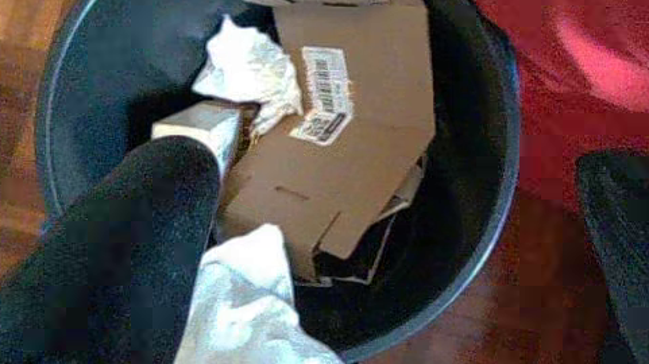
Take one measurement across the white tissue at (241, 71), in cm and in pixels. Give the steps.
Real span ≈ 9.8 cm
Opposite edges: (206, 46), (302, 114)
Span in pixels = √((302 - 206)² + (114 - 46)²) = 118 px
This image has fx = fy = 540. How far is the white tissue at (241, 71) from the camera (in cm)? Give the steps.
Depth = focal length × real span / span in pixels = 540 × 9.8 / 118 = 44.8 cm
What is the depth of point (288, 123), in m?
0.48
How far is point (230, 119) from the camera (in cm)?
43.8
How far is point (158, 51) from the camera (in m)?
0.41
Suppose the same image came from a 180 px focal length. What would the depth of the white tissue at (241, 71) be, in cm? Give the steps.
Depth = focal length × real span / span in pixels = 180 × 9.8 / 118 = 14.9 cm
